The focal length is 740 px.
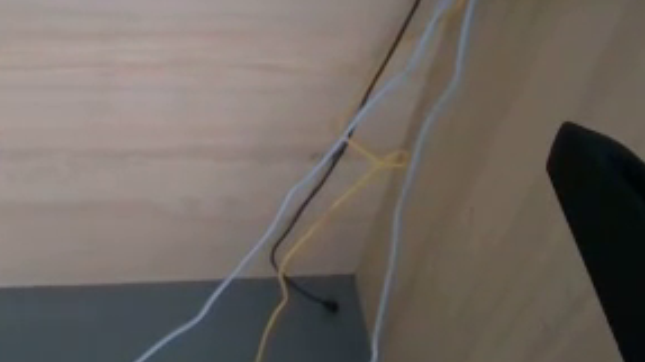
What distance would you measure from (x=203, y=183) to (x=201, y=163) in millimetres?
46

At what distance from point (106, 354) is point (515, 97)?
747 millimetres

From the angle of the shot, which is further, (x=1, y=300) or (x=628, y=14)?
(x=1, y=300)

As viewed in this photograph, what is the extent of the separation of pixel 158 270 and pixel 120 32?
49.5 centimetres

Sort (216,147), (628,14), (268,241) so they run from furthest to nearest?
(268,241) → (216,147) → (628,14)

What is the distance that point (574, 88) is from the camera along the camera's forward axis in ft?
2.392

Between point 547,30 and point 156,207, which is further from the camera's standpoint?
point 156,207

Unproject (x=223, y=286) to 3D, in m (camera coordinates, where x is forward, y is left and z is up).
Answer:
(1.289, 0.167, -0.181)

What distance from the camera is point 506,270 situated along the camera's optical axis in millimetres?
847

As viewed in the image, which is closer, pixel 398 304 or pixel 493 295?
pixel 493 295

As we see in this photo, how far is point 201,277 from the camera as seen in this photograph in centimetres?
128.7

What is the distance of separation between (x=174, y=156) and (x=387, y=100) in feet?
0.992

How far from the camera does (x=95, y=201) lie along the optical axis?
109.1 cm

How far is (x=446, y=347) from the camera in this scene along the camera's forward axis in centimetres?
99.5

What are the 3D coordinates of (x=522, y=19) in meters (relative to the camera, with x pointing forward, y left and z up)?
(0.805, -0.201, 0.164)

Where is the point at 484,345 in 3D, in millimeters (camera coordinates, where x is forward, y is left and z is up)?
(898, -182, -187)

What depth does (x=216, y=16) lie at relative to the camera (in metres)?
0.891

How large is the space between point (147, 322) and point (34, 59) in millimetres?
519

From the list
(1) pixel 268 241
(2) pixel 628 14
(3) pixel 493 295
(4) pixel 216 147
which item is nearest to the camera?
(2) pixel 628 14

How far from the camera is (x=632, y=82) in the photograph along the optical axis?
654 mm

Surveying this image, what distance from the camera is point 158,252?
47.65 inches

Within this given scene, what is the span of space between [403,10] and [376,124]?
0.598 feet

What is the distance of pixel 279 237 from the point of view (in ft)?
4.034
